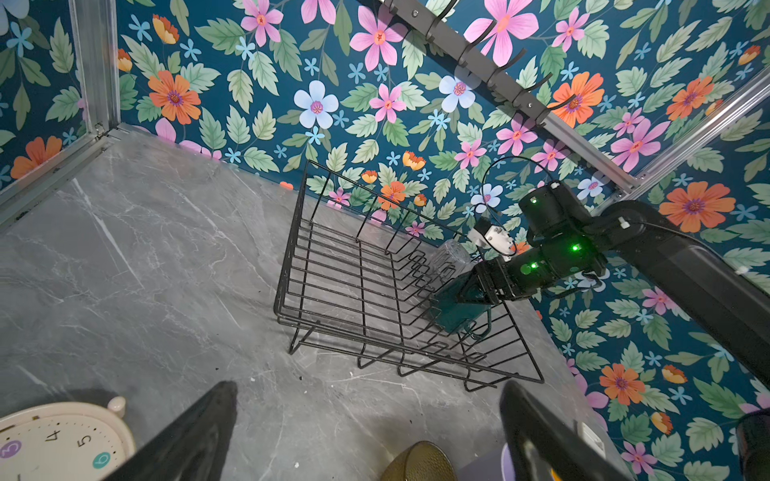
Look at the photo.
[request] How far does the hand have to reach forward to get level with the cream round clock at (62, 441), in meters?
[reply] 0.067 m
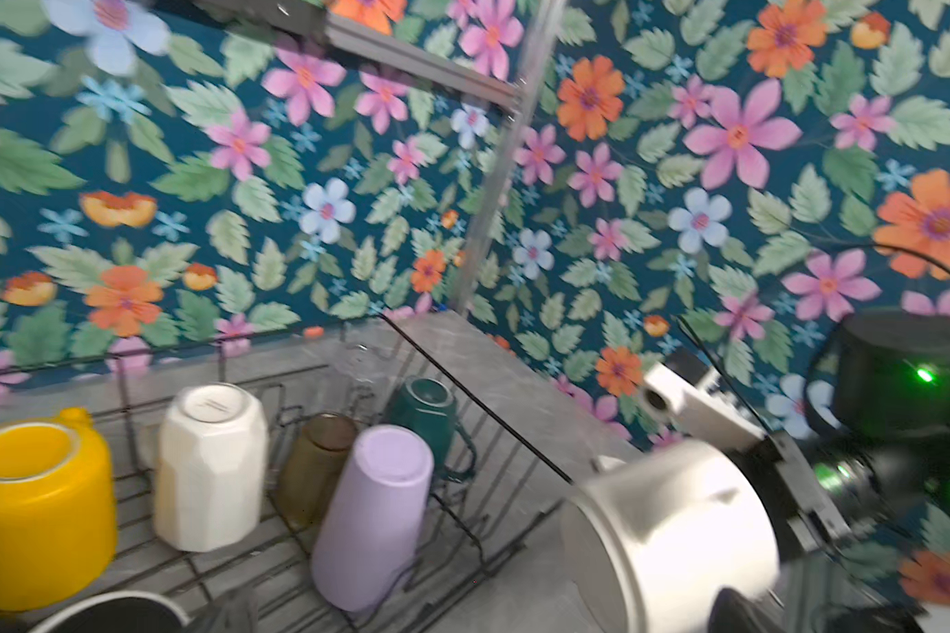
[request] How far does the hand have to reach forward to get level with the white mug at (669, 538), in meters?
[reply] 0.091 m
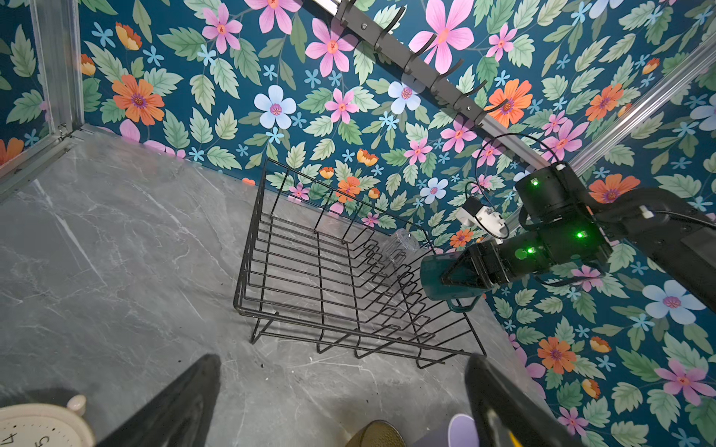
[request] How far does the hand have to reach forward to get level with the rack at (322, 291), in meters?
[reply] 0.323 m
